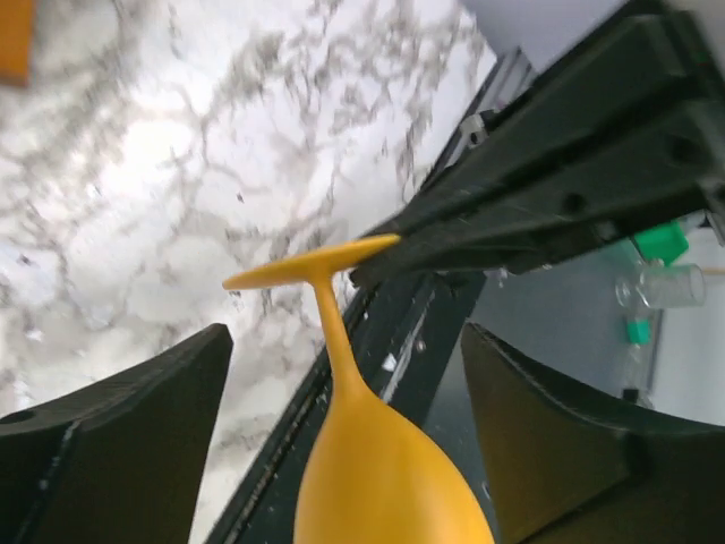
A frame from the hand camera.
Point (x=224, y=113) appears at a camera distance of 36.8 centimeters.
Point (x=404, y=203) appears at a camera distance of 48.5 centimeters.
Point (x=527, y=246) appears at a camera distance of 18.6 centimeters.
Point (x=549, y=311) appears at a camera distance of 62.9 centimeters.
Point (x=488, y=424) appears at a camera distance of 12.1 centimeters.
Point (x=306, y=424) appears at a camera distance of 37.8 centimeters.
